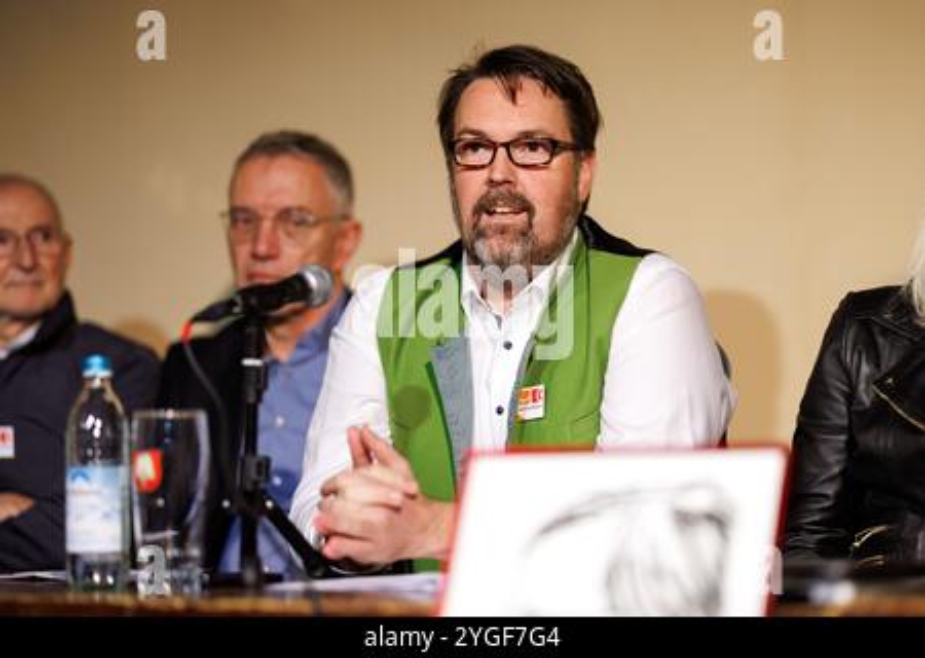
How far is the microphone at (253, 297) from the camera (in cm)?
223.4
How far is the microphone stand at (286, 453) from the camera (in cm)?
219.7
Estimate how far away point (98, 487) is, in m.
2.157
